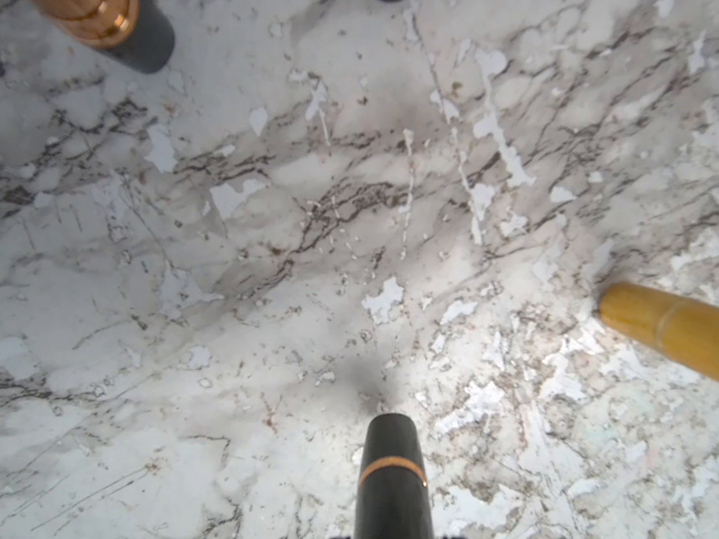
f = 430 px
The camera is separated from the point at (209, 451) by six inches.
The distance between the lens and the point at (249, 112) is six inches.
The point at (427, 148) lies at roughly six inches from the camera.
